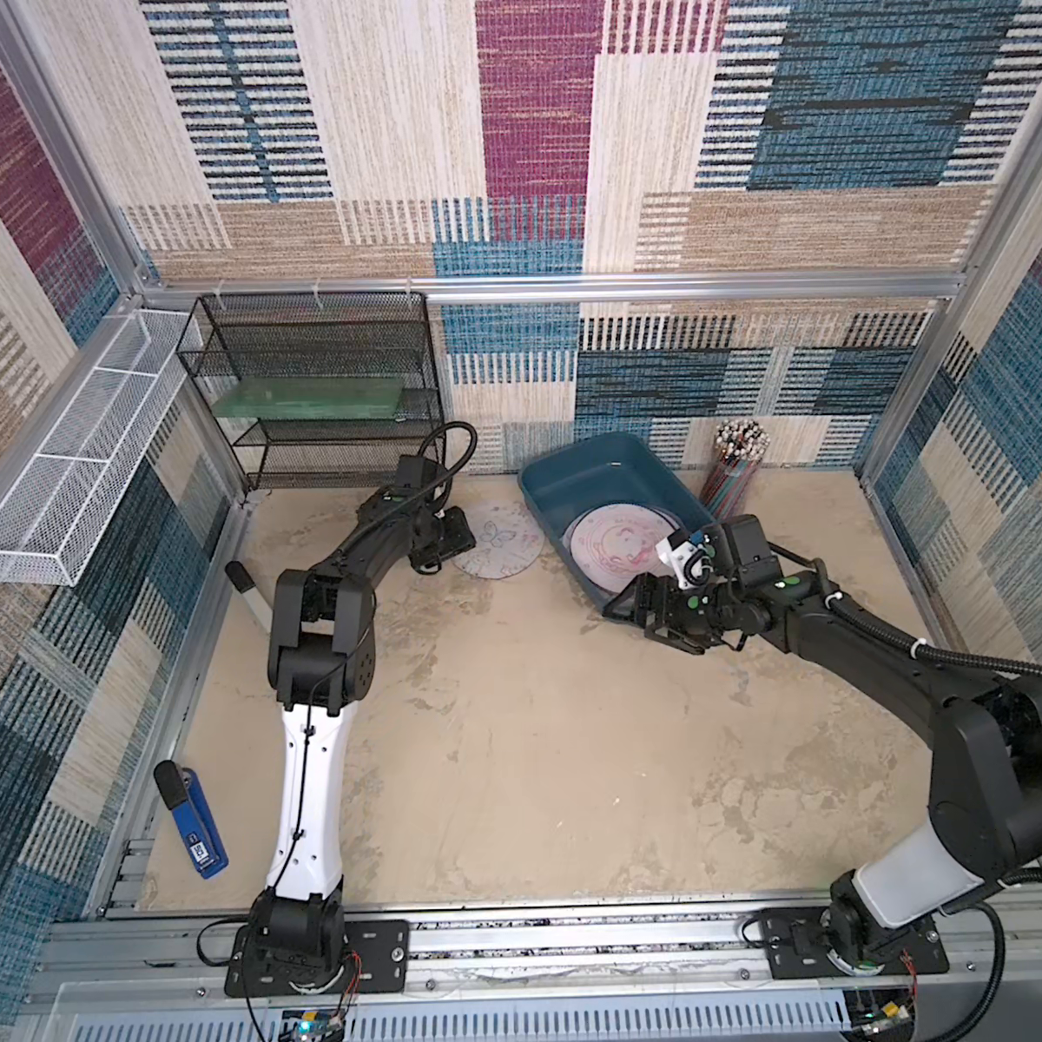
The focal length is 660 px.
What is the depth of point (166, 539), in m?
1.03
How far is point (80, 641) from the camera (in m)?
0.84
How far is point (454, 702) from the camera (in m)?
0.95
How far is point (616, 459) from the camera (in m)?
1.21
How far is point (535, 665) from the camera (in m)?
1.00
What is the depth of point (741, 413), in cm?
118.6
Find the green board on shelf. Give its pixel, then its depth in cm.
(255, 398), 99.7 cm
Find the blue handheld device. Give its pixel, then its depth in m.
(180, 786), 0.837 m
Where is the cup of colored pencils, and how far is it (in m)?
(741, 443), 1.029 m
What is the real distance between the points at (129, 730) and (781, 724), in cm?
92.0
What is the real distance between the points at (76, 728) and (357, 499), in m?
0.55
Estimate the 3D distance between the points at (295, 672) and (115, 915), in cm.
46.7
